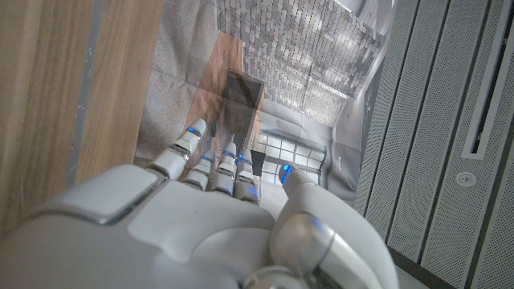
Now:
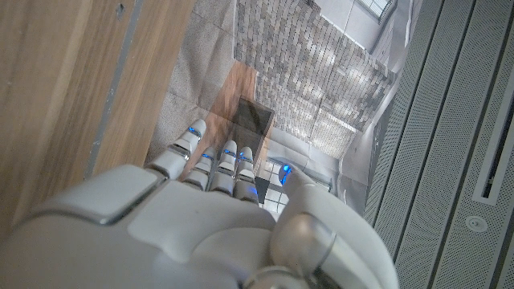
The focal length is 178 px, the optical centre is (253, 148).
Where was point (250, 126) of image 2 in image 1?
[241, 99]
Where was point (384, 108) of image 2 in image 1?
[374, 73]
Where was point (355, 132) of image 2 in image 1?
[346, 98]
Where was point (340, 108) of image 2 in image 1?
[331, 75]
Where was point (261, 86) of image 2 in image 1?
[248, 57]
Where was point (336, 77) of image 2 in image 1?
[324, 43]
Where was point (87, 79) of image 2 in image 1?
[60, 31]
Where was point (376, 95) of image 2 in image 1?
[365, 59]
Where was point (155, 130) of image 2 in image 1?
[144, 110]
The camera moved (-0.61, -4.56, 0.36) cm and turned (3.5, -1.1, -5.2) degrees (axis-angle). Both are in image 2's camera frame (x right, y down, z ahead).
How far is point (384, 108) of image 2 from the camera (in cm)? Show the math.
In image 1: (374, 73)
Lens distortion: small, but non-square pixels can throw off triangulation
Depth: about 74.9 cm
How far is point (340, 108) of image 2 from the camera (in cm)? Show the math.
In image 1: (331, 75)
Lens distortion: small, but non-square pixels can throw off triangulation
Depth: about 68.2 cm
